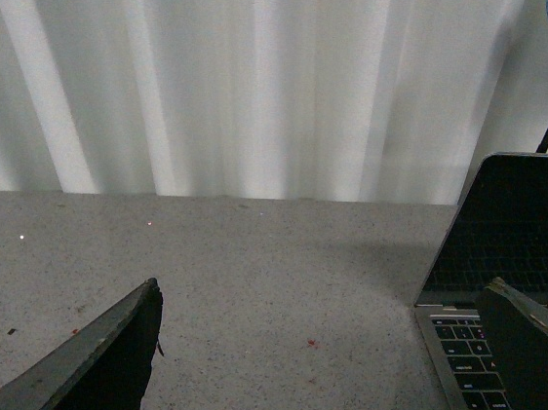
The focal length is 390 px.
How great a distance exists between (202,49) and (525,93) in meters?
0.468

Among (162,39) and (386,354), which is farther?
(162,39)

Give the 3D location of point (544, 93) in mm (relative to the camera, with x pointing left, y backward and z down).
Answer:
(-384, -539, -158)

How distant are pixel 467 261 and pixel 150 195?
48.6 cm

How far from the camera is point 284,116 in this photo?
57.0 cm

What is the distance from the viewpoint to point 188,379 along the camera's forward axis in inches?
13.82

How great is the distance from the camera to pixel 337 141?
1.921 feet

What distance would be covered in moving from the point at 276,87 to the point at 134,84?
0.207m

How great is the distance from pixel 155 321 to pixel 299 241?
1.480ft

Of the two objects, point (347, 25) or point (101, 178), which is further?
point (101, 178)

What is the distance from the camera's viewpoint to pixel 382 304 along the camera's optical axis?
437mm

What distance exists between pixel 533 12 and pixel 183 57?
18.31 inches

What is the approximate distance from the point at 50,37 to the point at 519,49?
0.631 metres

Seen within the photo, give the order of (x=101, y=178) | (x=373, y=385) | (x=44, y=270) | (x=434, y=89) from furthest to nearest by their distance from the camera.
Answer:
1. (x=101, y=178)
2. (x=434, y=89)
3. (x=44, y=270)
4. (x=373, y=385)

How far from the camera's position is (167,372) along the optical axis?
0.357 metres

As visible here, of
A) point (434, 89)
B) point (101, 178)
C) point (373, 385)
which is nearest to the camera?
point (373, 385)

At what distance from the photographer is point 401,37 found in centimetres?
50.4

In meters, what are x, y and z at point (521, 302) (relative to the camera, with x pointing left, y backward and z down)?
(-0.057, -0.087, 0.022)

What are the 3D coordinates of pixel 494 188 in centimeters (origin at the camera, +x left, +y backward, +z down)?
(-17.6, -30.4, -1.3)

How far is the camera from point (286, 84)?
54.6 centimetres

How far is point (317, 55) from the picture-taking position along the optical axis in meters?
0.540

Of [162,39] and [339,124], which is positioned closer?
[162,39]

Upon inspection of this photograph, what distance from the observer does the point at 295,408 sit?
32.8 centimetres
